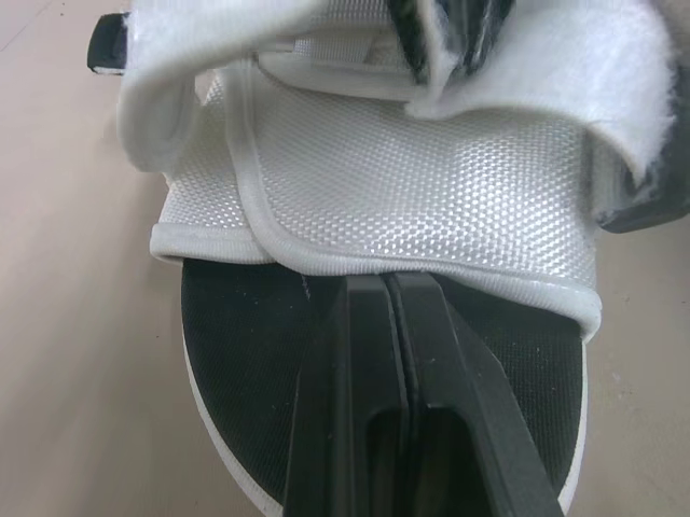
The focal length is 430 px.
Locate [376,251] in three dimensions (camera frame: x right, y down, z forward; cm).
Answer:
(0.6, -0.2, 8.7)

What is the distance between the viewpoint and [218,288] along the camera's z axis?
0.101 metres

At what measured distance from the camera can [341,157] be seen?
9.9 cm

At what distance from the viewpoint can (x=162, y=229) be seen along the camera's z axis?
10.1 centimetres

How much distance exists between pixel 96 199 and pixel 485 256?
0.150 m

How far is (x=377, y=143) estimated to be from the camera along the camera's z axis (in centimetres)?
10.0

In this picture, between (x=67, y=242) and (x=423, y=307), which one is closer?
(x=423, y=307)

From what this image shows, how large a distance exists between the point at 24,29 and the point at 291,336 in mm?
326

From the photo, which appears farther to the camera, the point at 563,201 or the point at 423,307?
the point at 563,201

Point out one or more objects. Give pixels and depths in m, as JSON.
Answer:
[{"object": "black insole", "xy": [247, 334], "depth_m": 0.097}]

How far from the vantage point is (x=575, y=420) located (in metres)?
0.088

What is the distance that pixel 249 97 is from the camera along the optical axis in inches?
4.21

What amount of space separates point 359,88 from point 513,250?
5.1 centimetres

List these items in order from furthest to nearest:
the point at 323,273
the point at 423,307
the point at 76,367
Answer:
the point at 76,367 → the point at 323,273 → the point at 423,307

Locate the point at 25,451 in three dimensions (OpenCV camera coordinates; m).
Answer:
(-0.081, 0.049, 0.105)

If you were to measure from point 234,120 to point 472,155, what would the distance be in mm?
59

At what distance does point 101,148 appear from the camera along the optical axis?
0.185 m

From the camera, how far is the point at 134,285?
0.136m
